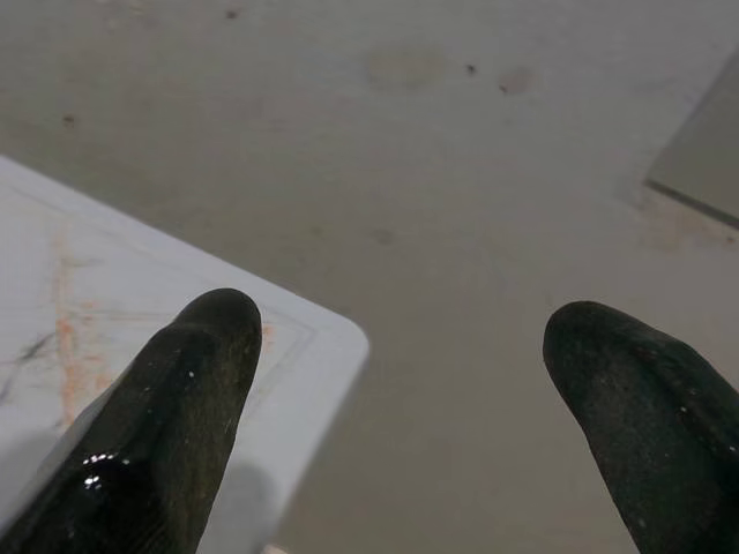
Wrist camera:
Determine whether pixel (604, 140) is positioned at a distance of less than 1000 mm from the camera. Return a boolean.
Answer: True
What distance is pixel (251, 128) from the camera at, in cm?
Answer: Roughly 46.2 cm from the viewpoint.
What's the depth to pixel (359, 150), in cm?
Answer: Estimated at 44.1 cm.
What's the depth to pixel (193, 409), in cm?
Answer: 6.6 cm from the camera.
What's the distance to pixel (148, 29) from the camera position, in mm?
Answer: I'd estimate 447 mm.
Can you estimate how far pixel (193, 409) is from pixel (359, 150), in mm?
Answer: My estimate is 400 mm.
